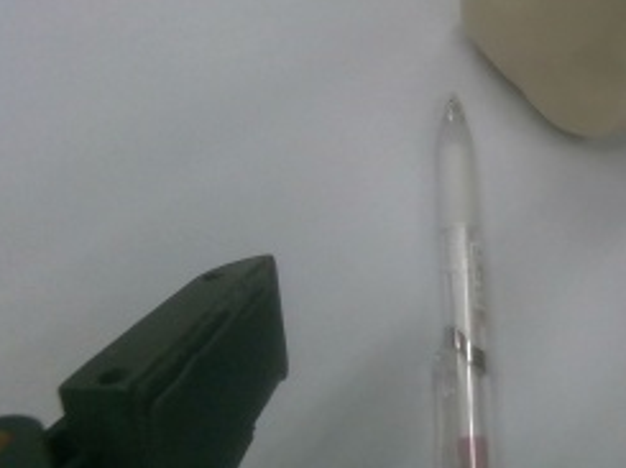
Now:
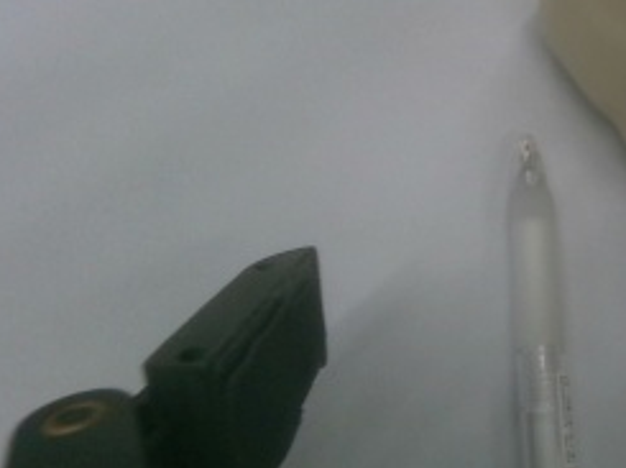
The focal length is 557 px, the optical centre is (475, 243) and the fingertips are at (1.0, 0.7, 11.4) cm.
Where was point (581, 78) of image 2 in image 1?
[491, 52]
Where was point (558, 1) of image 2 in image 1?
out of view
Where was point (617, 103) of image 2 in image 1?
[515, 64]
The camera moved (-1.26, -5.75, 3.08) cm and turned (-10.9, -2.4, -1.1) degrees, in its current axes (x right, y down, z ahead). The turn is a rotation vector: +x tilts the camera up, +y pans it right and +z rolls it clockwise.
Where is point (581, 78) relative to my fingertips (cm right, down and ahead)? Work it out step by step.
Same point in image 1: (491, 52)
Lens distortion: small
With the camera's turn undone = (491, 52) rotated by (10.9, 2.4, 1.1) degrees = (522, -76)
Disparity in y = -76 - 78 = -154 px
Pixels from centre = -76 - 243 = -319 px
Depth = (focal length * move down - pixels from centre * move ahead) / disparity = (557 * (-5.75) - (-319) * 3.08) / (-154) = (-3202.75 - (-982.52)) / (-154) = -2220.23 / (-154) = 14.4 cm
Right of the camera = (x - centre x) * depth / focal length = (581 - 475) * 14.4 / 557 = 2.7 cm
Down from the camera = (y - centre y) * depth / focal length = (78 - 243) * 14.4 / 557 = -4.3 cm
Offset = (right, down, depth) - fingertips = (2.7, -4.3, 14.4) - (1.0, 0.7, 11.4) = (1.7, -5.0, 3.0) cm
Is that point where the fingertips would close? no
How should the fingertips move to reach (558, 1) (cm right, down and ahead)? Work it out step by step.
Same point in image 1: out of view, so can't triangulate
Estimated depth: about 13.5 cm
Right of the camera = (x - centre x) * depth / focal length = (558 - 475) * 13.5 / 557 = 2.0 cm
Down from the camera = (y - centre y) * depth / focal length = (1 - 243) * 13.5 / 557 = -5.9 cm
Offset = (right, down, depth) - fingertips = (2.0, -5.9, 13.5) - (1.0, 0.7, 11.4) = (1.0, -6.6, 2.1) cm
Is that point where the fingertips would close? no
